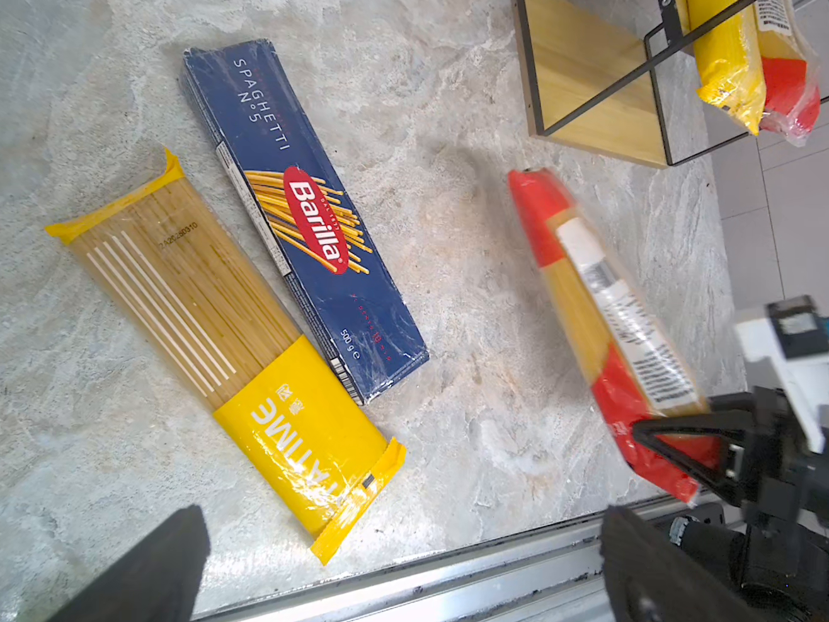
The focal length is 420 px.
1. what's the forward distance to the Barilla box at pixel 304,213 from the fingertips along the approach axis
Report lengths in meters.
About 0.241 m along the axis.
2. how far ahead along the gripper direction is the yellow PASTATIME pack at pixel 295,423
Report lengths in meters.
0.157 m from the fingertips.
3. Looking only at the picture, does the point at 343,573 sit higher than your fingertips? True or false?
False.
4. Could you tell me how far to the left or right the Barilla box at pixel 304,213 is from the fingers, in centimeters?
About 7.8 cm left, I think.
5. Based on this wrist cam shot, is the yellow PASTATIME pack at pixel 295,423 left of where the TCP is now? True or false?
True.
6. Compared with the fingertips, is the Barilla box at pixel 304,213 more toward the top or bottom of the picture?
The Barilla box at pixel 304,213 is closer to the top edge than the fingertips.
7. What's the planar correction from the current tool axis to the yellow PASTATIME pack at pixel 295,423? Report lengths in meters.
It's 0.078 m left and 0.128 m down in the gripper's frame.
